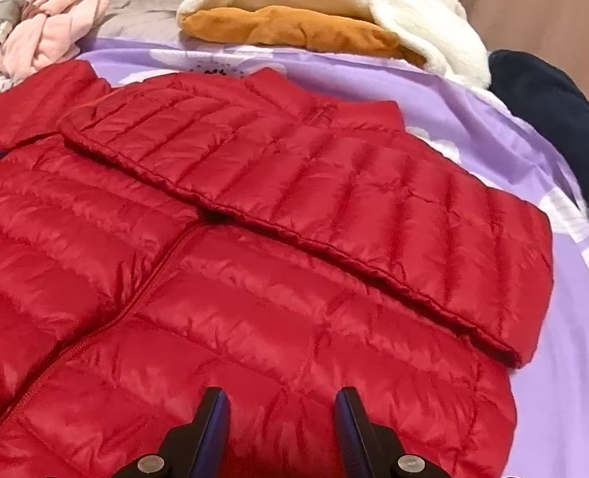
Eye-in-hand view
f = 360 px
What's farther from the viewpoint: the red quilted puffer jacket seen at x=184, y=285 or the orange garment seen at x=288, y=28?
=> orange garment
Where along the depth axis is point x=65, y=421, counting from the camera? (in m) Digits only.
=> 0.090
What distance separates point x=518, y=200 from the camera? (in m) Digits only.
=> 0.256
